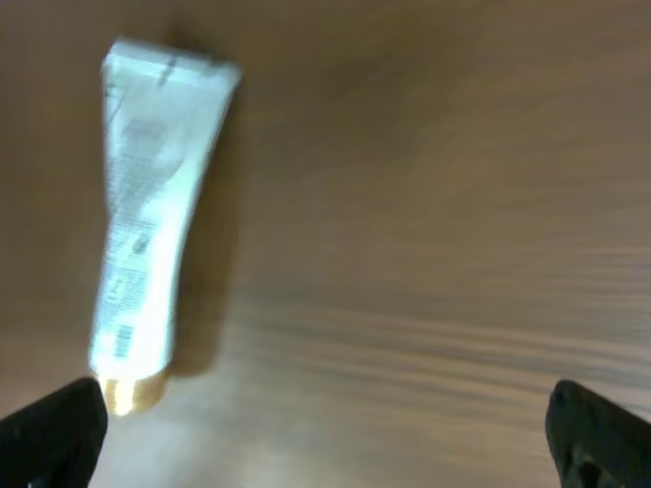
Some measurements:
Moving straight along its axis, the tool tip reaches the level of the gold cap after 14 cm.
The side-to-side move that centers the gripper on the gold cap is 12 cm to the left.
